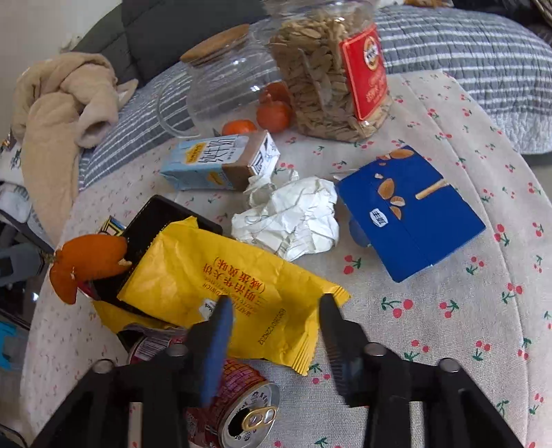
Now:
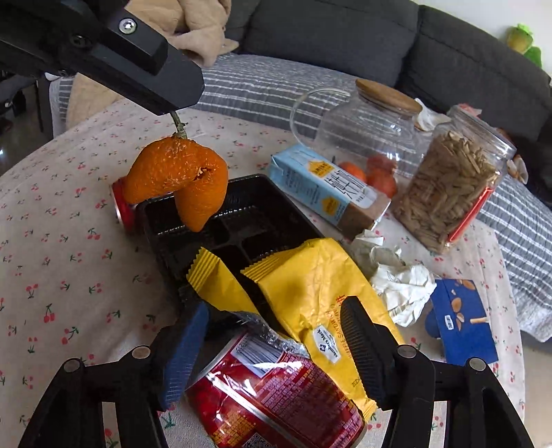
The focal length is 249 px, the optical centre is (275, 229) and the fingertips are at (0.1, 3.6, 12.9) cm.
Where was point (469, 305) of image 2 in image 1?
[409, 178]
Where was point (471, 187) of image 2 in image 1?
[327, 56]
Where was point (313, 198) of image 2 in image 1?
[204, 180]
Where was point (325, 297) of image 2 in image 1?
[195, 275]
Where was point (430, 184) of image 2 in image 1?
[303, 83]
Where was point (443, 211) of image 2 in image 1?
[329, 99]
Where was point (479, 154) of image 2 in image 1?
[304, 21]
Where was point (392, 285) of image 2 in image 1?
[254, 227]
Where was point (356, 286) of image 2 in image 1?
[212, 249]
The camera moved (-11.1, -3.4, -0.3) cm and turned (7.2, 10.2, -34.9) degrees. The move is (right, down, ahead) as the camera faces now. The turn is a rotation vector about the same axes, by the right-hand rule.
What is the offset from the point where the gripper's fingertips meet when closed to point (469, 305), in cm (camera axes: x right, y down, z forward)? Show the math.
Same point in image 1: (409, 178)
Lens distortion: too large to triangulate
Depth ≈ 16.4 cm
Right of the camera ≈ 17.2 cm
Down from the camera ≈ 6.7 cm
From the fingertips = (right, down, depth) - fingertips = (17.2, 6.7, 16.4) - (0.1, 3.6, 12.9) = (17.1, 3.1, 3.5) cm
If I closed now, would that point be between the fingertips? no
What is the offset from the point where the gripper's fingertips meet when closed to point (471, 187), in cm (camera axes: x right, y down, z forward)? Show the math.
Same point in image 1: (327, 56)
Lens distortion: too large to triangulate
Depth ≈ 17.9 cm
Right of the camera ≈ 18.5 cm
Down from the camera ≈ -3.9 cm
From the fingertips = (right, down, depth) - fingertips = (18.5, -3.9, 17.9) - (0.1, 3.6, 12.9) = (18.4, -7.5, 5.0) cm
If I closed now, would that point be between the fingertips? no
